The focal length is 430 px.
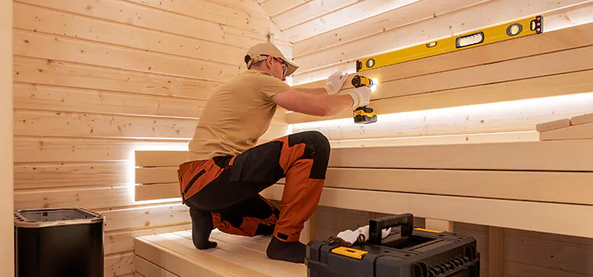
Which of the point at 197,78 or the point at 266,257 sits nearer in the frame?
the point at 266,257

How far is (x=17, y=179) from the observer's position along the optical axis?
2.23m

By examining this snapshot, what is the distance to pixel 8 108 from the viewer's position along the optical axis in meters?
1.56

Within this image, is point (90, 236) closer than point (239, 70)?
Yes

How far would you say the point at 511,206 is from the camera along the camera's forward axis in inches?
56.6

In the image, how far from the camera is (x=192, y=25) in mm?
2922

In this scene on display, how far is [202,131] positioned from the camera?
209cm

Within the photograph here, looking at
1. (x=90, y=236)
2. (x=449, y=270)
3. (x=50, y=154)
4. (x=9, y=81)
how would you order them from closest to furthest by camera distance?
(x=449, y=270)
(x=9, y=81)
(x=90, y=236)
(x=50, y=154)

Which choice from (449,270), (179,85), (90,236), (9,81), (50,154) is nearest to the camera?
(449,270)

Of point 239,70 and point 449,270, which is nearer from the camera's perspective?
point 449,270

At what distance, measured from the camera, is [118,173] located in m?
2.56

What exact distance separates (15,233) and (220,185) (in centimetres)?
85

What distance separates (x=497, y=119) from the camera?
2.28 meters

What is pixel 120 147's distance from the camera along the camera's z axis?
257cm

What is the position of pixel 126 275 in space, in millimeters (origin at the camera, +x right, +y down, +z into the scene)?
(-1023, 819, 2555)

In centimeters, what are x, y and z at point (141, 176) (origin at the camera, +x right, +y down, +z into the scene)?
(-95, 23, 260)

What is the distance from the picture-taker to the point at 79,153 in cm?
242

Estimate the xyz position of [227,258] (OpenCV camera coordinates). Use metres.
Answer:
(-0.32, 0.56, 1.99)

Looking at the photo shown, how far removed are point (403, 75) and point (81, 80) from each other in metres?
1.90

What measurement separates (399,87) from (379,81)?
0.16m

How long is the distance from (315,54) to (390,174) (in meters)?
1.74

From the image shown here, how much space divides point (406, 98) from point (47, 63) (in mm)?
2070

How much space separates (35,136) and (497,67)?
248 cm
